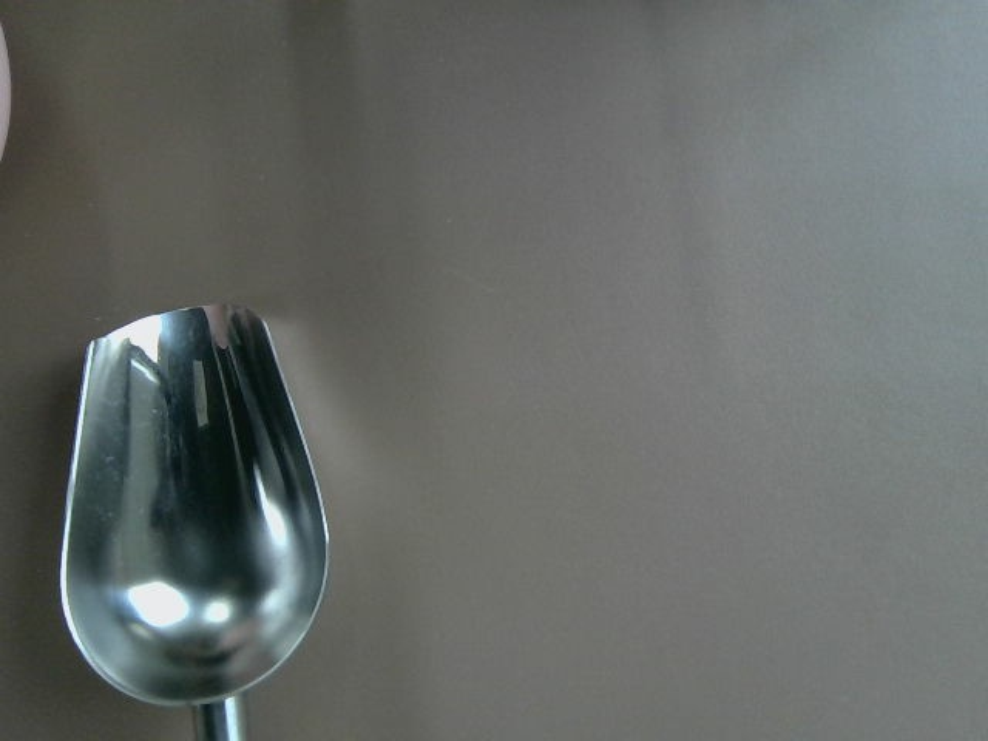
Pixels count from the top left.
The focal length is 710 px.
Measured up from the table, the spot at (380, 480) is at 0.0 cm.
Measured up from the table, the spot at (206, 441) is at 2.0 cm.
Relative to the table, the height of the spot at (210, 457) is 2.1 cm.
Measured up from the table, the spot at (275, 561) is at 2.4 cm.
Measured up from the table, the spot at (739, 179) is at 0.0 cm.
